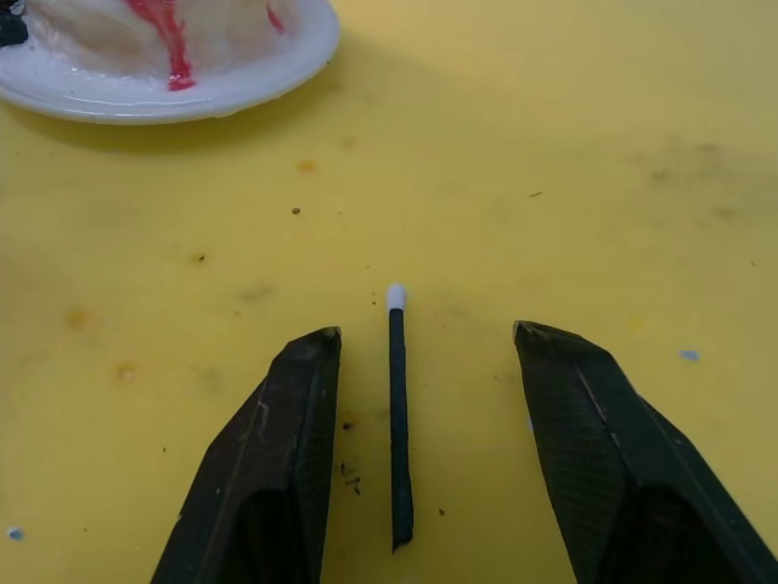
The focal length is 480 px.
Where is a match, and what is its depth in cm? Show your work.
Pixel: (398, 415)
Opposite edges: (397, 285), (403, 545)
Apparent span = √((403 - 397)² + (545 - 285)²) = 260 px
Real span ≈ 5.6 cm
Distance from the camera = focal length · real span / apparent span = 480 · 5.6 / 260 = 10.3 cm
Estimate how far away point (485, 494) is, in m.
0.093
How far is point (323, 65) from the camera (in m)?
0.159
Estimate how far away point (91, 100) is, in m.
0.135
